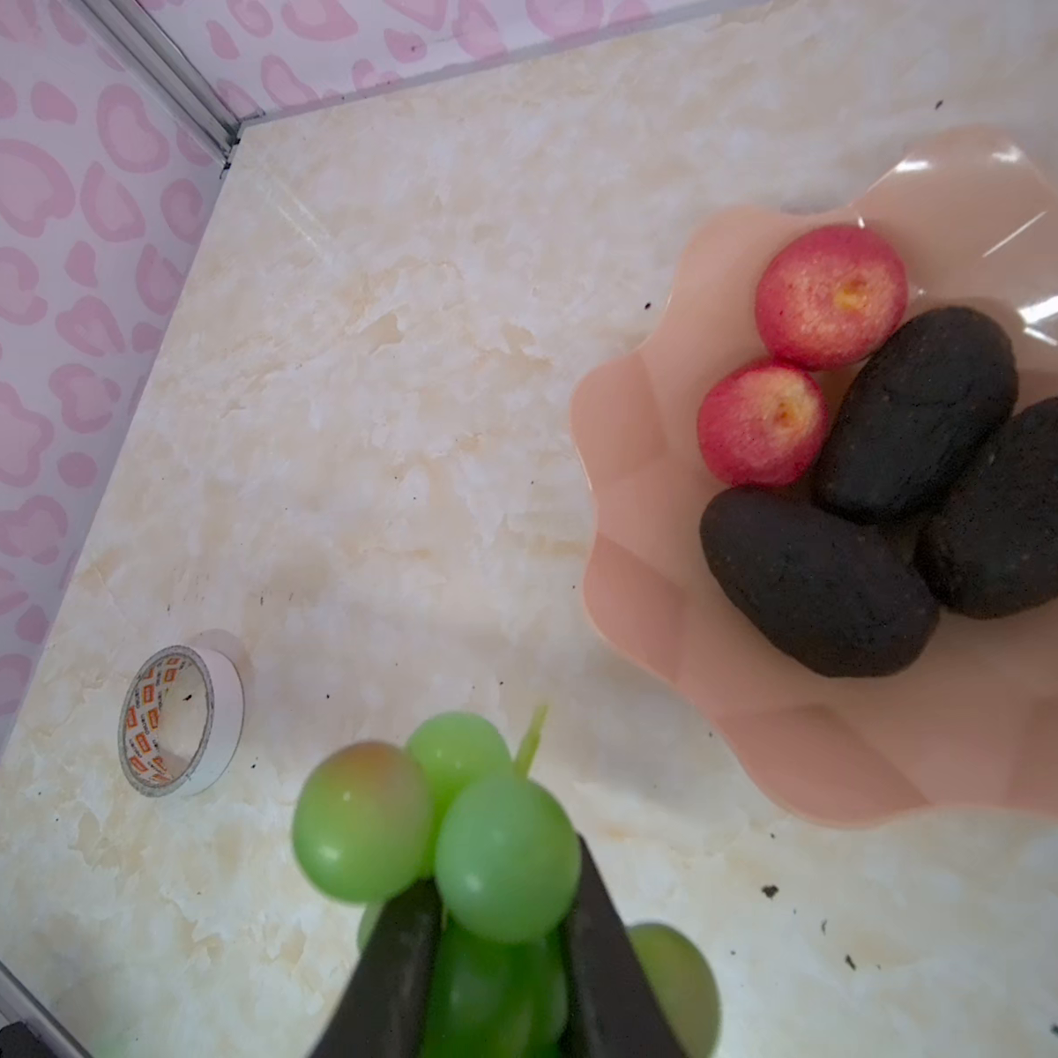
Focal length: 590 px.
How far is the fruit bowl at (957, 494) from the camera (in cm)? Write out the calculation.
Actual span: about 23.8 cm
Endpoints: (947, 805), (971, 128)
Span in pixels = sqrt((971 - 947)^2 + (805 - 128)^2) = 677 px
Depth = focal length * actual span / span in pixels = 590 * 23.8 / 677 = 20.7 cm
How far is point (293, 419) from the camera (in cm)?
45.2
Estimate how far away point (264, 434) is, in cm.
46.3
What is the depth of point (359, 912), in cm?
32.4
